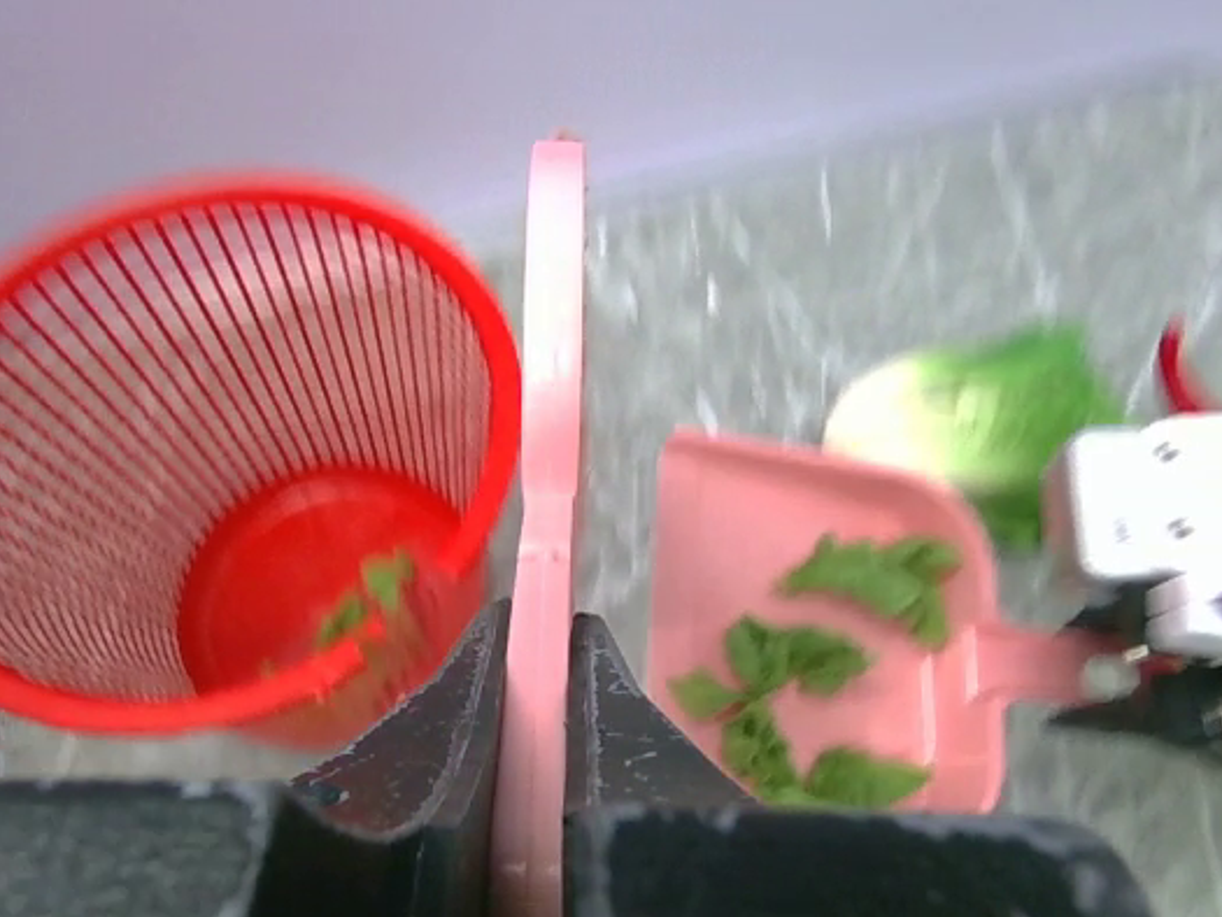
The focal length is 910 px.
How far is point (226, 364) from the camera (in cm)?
50.0
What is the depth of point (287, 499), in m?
0.57
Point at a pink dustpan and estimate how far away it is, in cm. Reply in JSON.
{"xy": [743, 503], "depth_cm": 33.6}
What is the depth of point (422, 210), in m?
0.68
